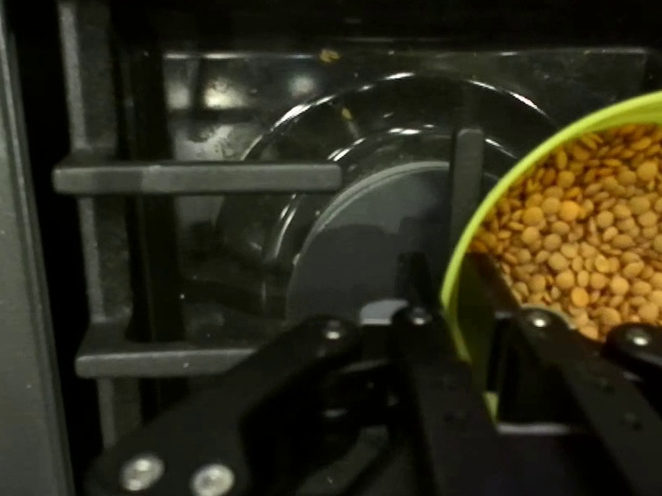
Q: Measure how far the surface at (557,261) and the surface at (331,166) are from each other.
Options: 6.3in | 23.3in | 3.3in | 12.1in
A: 3.3in
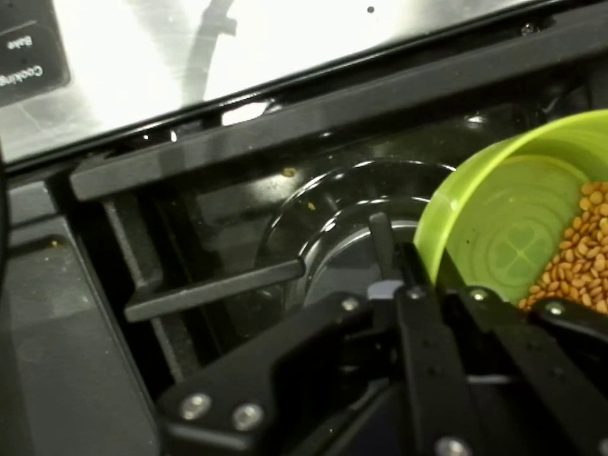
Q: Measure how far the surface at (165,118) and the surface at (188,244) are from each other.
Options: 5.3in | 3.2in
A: 3.2in
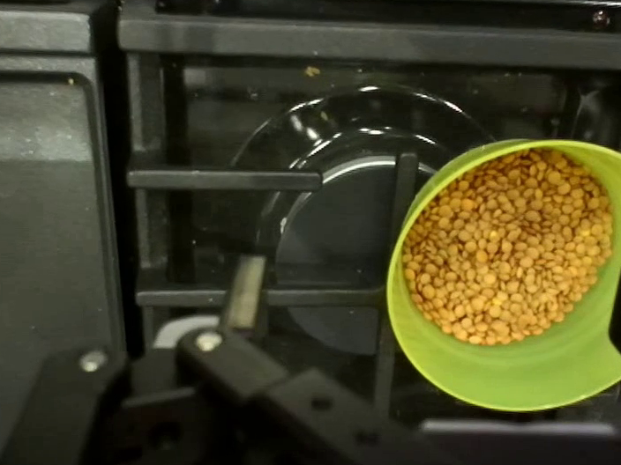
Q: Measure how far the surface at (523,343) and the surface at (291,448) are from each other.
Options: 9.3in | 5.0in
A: 9.3in
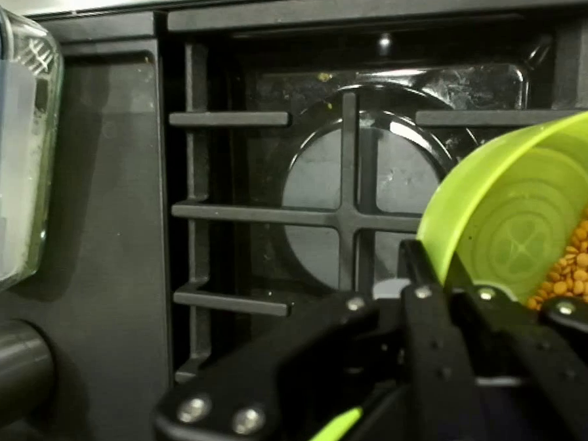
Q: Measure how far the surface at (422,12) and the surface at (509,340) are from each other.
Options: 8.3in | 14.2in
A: 8.3in
